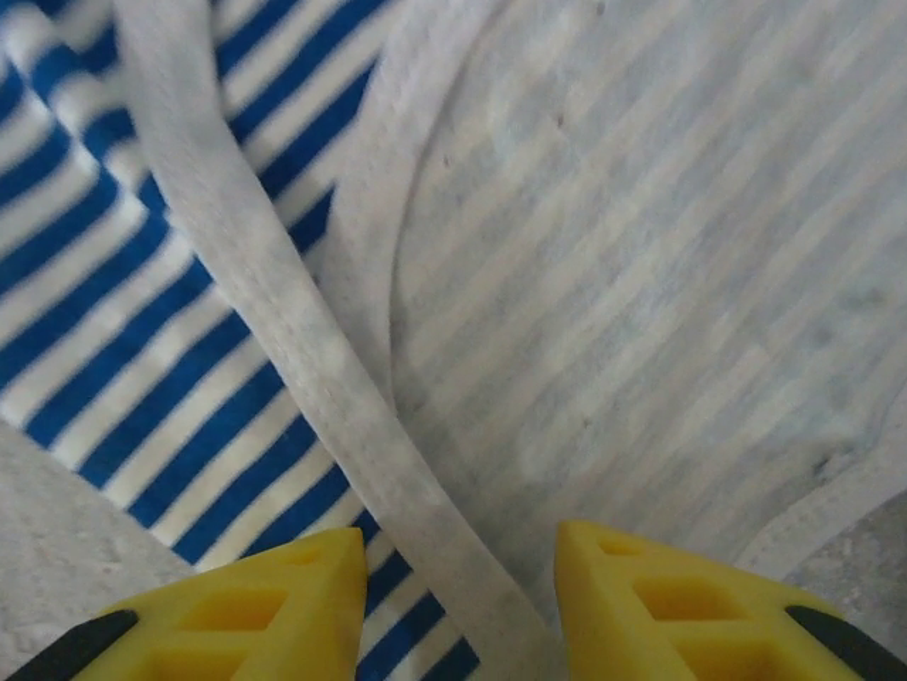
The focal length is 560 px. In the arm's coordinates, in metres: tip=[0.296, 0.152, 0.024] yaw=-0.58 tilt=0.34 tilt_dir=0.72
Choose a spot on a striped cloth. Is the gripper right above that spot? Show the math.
Striped cloth: at (133, 375)
Going straight down, the gripper lands at: (455, 521)
Error right in the picture ≈ -0.057 m
Error up in the picture ≈ 0.030 m
Picture right, in the arm's axes = (cos(yaw), sin(yaw)) = (cos(-0.58), sin(-0.58)) = (0.836, -0.548)
Picture up, in the arm's axes = (-sin(yaw), cos(yaw)) = (0.548, 0.836)
Move = error right * picture right + error up * picture up = -0.057 * (0.836, -0.548) + 0.030 * (0.548, 0.836) = (-0.031, 0.056) m
Goal = tip + move = (0.296, 0.152) + (-0.031, 0.056) = (0.265, 0.208) m
Distance to move = sqrt((-0.031)^2 + 0.056^2) = 0.064 m
Lined up (within 0.02 m)? 0.064 >= 0.02, so no
